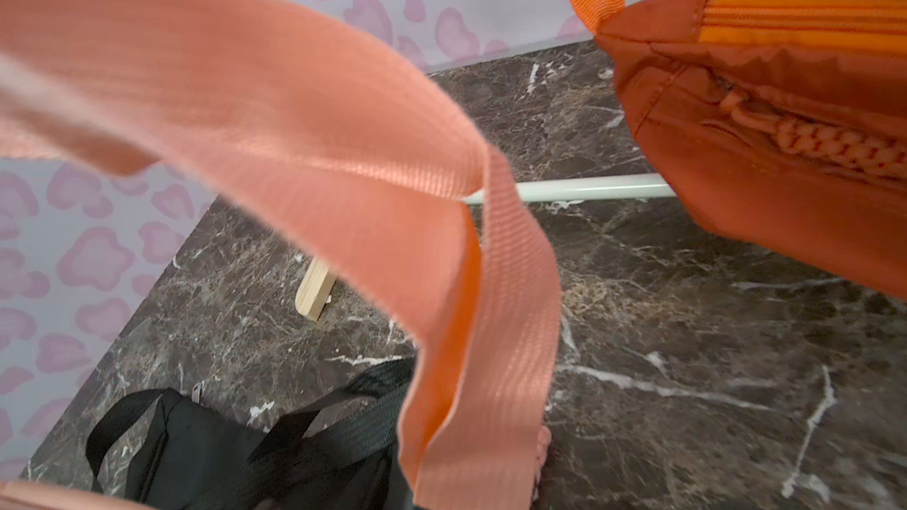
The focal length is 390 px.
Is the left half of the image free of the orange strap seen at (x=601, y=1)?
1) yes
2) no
1) yes
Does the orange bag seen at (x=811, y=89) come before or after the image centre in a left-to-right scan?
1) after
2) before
1) after
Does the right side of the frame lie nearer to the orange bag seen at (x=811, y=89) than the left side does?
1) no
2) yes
2) yes
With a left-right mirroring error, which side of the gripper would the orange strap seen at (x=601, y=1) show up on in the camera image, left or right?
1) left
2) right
1) left
